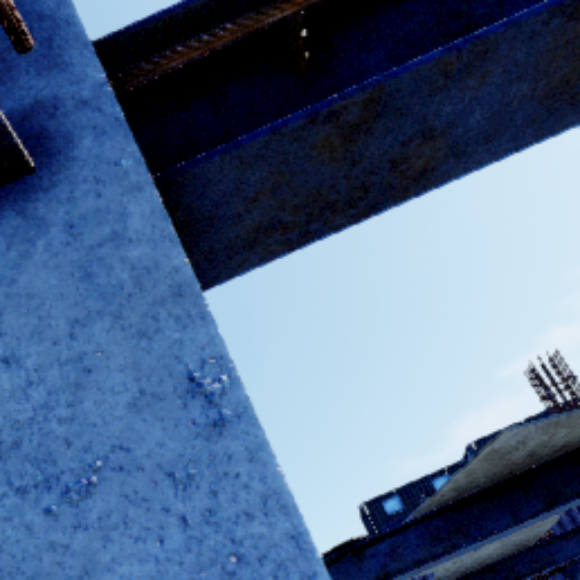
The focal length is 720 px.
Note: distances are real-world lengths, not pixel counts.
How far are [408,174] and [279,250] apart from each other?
0.94 feet

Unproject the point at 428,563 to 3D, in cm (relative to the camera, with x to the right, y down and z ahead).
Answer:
(110, 219, 552)

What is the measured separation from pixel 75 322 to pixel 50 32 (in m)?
0.56

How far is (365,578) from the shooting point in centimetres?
564

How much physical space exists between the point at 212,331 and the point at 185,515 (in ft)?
0.79

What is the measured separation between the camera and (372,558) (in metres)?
5.73

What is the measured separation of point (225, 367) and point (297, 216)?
609 mm

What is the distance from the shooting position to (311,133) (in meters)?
1.29

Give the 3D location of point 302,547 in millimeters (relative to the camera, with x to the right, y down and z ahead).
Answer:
(13, 286, 759)

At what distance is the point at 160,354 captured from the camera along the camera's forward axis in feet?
2.99

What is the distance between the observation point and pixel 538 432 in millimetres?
5044

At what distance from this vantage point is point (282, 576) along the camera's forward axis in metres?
0.74

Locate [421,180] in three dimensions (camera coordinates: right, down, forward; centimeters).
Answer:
(25, -20, 153)

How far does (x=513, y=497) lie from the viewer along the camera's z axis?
5890 millimetres

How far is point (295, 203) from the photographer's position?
1.41 m

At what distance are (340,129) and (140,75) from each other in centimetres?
35

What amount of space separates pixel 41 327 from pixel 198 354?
23 centimetres

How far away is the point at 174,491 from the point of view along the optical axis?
2.66ft
